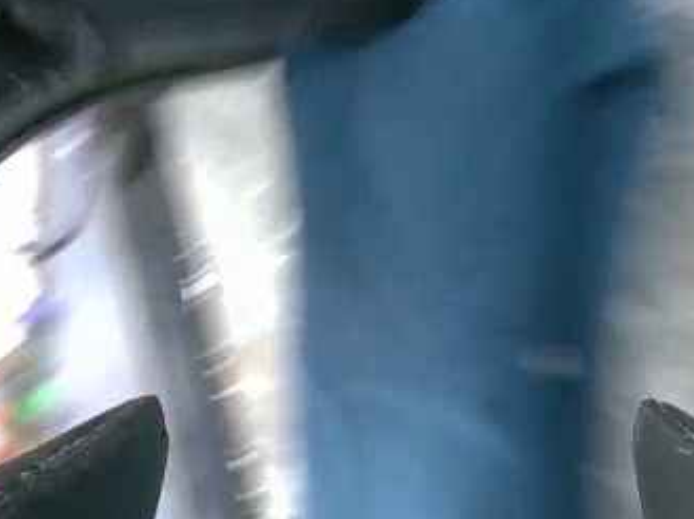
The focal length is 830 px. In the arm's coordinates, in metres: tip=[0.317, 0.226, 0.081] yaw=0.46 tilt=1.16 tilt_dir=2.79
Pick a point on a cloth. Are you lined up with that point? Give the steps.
Cloth: pixel (467, 138)
Spot straight below the gripper: (671, 375)
Error right in the image ~ -0.027 m
Error up in the image ~ 0.052 m
Image right, in the arm's axes = (cos(yaw), sin(yaw)) = (cos(0.46), sin(0.46)) = (0.896, 0.444)
Image up, in the arm's axes = (-sin(yaw), cos(yaw)) = (-0.444, 0.896)
Move = error right * image right + error up * image up = -0.027 * (0.896, 0.444) + 0.052 * (-0.444, 0.896) = (-0.047, 0.035) m
New position = tip + move = (0.317, 0.226) + (-0.047, 0.035) = (0.270, 0.261) m
Length of the move = sqrt((-0.047)**2 + 0.035**2) = 0.059 m
Lined up (within 0.02 m)? 0.059 >= 0.02, so no
